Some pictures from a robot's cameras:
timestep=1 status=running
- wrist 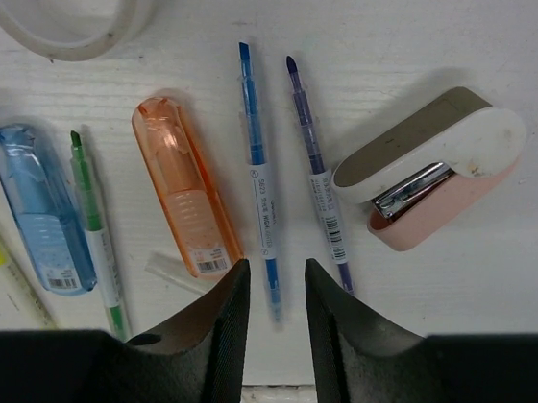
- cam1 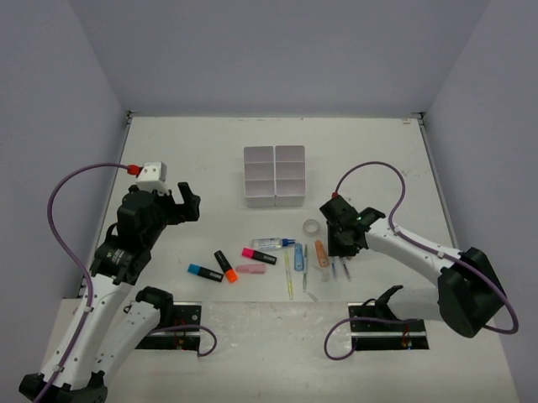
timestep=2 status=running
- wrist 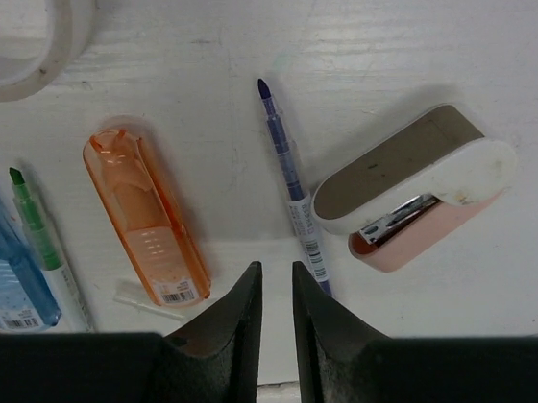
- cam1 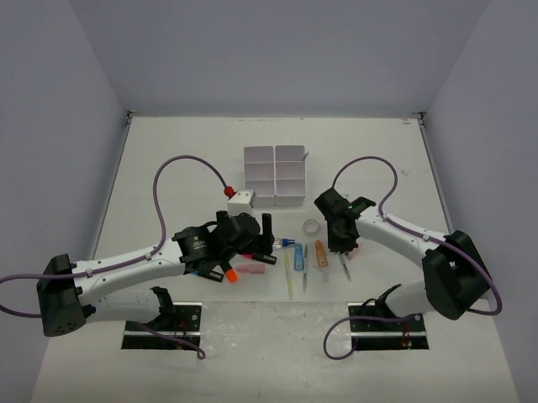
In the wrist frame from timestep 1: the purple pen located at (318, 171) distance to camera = 15.4cm
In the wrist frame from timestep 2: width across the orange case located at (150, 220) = 2.5cm
